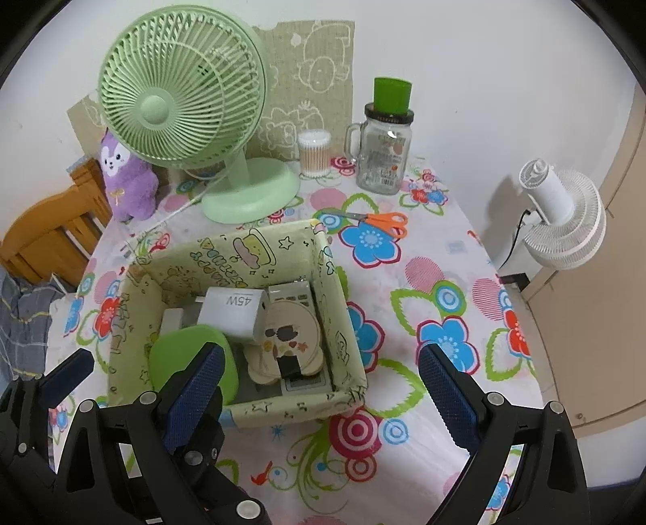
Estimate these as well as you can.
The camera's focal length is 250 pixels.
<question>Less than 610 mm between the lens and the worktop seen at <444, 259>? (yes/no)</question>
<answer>yes</answer>
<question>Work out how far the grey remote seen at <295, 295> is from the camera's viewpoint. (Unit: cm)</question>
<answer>25.1</answer>
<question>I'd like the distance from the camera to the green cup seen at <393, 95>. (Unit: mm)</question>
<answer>251</answer>
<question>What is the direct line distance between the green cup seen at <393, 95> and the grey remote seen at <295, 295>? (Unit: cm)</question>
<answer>28.1</answer>
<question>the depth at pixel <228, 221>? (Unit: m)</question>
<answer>0.357</answer>
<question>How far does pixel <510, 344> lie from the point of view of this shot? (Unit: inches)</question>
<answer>9.1</answer>
